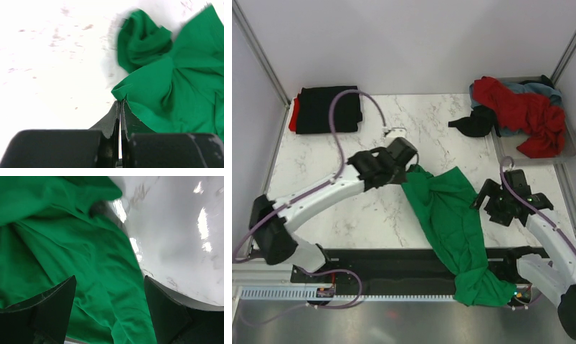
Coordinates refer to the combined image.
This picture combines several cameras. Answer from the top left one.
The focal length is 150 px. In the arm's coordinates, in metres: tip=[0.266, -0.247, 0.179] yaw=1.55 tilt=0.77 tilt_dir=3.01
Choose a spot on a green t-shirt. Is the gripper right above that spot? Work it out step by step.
Green t-shirt: at (180, 89)
Going straight down, the gripper lands at: (113, 85)
Offset right in the picture: about 0.143 m
Offset up in the picture: about -0.010 m
Picture right, in the arm's axes = (cos(yaw), sin(yaw)) = (cos(1.55), sin(1.55)) = (0.021, 1.000)
Picture up, in the arm's axes = (-sin(yaw), cos(yaw)) = (-1.000, 0.021)
Move = offset right * picture right + offset up * picture up = 0.143 * (0.021, 1.000) + (-0.010) * (-1.000, 0.021) = (0.013, 0.143) m
New position = tip + move = (0.266, -0.247) + (0.013, 0.143) = (0.279, -0.104) m
Distance to move = sqrt(0.013^2 + 0.143^2) = 0.144 m
Lined up (within 0.02 m)? 0.144 >= 0.02, so no
